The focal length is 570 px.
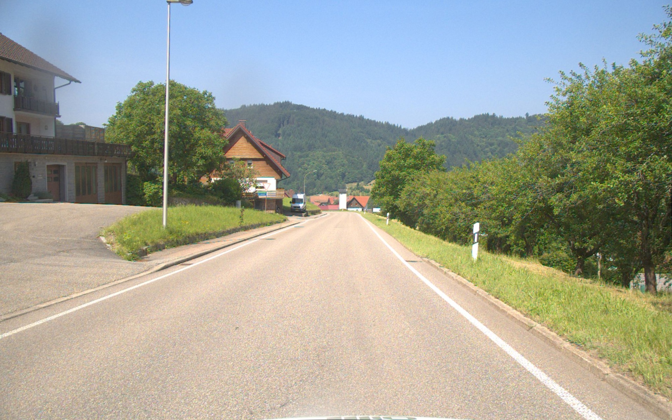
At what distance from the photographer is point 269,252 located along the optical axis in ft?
63.7

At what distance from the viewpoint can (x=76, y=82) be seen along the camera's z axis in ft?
141

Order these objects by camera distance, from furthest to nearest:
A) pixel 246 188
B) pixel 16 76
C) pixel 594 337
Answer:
1. pixel 246 188
2. pixel 16 76
3. pixel 594 337

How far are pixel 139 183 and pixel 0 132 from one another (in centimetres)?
1750

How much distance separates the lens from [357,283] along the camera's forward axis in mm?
11516

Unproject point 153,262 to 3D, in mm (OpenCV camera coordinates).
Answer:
(-5058, 1429, 15161)

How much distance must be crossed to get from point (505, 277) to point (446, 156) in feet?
153

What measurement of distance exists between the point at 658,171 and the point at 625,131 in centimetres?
250

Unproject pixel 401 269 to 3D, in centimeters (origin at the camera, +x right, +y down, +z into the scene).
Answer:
(152, 152, 1435)

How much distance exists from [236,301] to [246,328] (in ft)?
7.37

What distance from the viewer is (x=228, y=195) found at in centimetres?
5989

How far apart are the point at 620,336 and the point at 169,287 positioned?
8.14 meters

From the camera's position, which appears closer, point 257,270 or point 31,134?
point 257,270

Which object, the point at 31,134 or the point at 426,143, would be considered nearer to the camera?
the point at 31,134

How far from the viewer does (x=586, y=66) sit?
48.7 feet

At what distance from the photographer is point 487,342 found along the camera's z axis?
6.56 metres

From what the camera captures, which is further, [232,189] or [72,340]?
[232,189]

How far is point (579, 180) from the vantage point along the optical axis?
12.1 m

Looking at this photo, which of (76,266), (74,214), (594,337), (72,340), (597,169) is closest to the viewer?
(594,337)

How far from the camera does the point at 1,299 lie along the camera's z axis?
9.19m

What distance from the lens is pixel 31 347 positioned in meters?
6.24

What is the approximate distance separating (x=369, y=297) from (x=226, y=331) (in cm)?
323

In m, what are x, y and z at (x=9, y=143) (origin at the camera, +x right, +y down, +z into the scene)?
(-21.59, -3.89, 36.75)
